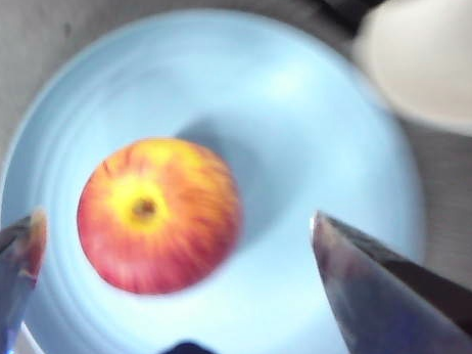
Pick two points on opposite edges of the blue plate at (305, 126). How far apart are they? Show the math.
Actual size ≈ 17.1 cm
Edge pixels: (211, 10), (211, 349)
Apparent size = 349 - 10 = 339 px
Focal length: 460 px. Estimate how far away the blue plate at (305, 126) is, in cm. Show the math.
Depth = focal length × actual size / apparent size = 460 × 17.1 / 339 = 23.2 cm
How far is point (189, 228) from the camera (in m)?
0.177
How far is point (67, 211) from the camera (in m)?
0.250
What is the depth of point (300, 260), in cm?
23.3
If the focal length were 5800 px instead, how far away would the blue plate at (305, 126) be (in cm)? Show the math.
Depth = focal length × actual size / apparent size = 5800 × 17.1 / 339 = 292.6 cm
